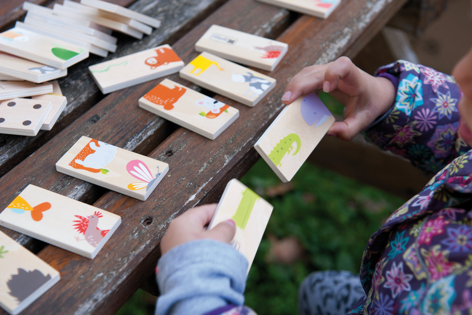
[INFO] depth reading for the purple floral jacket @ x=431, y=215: 46.2 centimeters.
